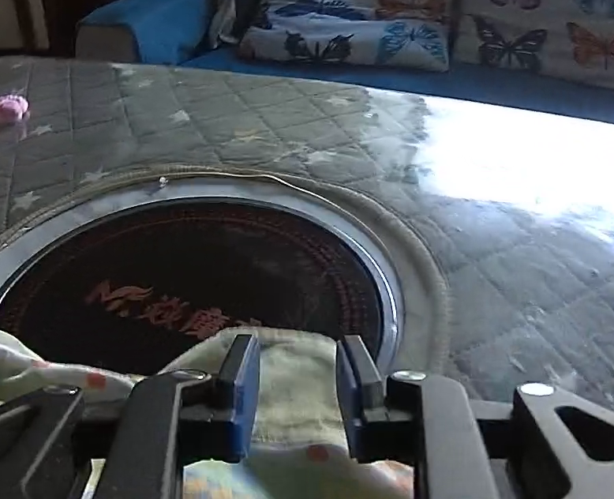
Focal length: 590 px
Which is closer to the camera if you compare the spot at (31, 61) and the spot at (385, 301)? The spot at (385, 301).
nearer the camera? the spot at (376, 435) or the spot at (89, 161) The spot at (376, 435).
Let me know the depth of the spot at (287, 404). 23.7 cm.
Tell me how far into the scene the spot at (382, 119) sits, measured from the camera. 51.5 cm.
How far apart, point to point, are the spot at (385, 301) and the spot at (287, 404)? 10.8 cm.
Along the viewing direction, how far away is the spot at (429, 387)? 10.1 cm.
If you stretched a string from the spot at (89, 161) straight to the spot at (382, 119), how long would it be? 25.9 cm.
